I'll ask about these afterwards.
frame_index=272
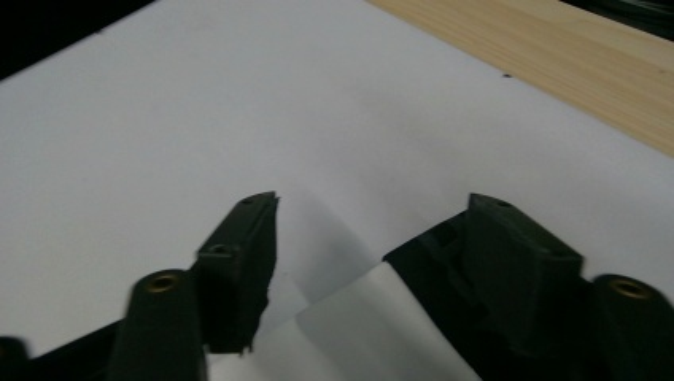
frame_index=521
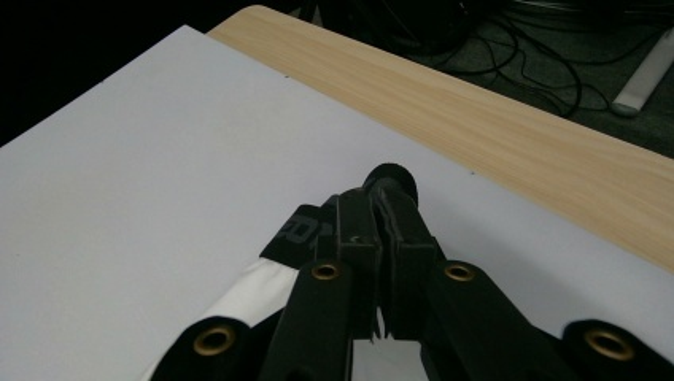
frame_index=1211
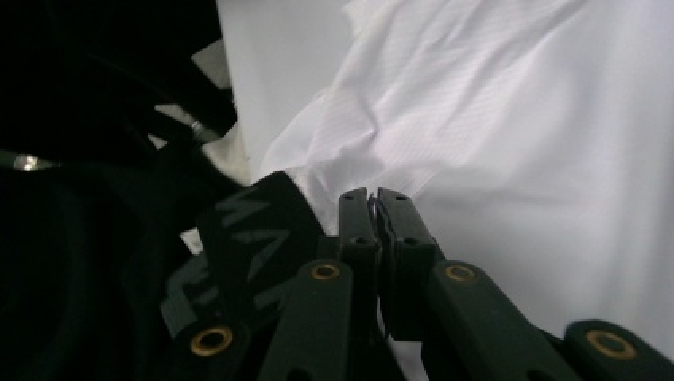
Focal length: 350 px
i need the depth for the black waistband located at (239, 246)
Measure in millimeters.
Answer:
around 139 mm
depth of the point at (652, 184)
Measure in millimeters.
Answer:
around 98 mm
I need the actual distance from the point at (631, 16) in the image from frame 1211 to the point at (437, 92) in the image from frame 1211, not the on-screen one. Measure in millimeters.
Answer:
around 64 mm
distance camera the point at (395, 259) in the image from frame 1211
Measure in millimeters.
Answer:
around 76 mm
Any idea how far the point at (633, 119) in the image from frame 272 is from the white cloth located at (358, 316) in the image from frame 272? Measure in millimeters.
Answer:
around 160 mm
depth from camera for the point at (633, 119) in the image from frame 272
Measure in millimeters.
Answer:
around 160 mm
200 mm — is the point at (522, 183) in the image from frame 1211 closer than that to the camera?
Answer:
yes
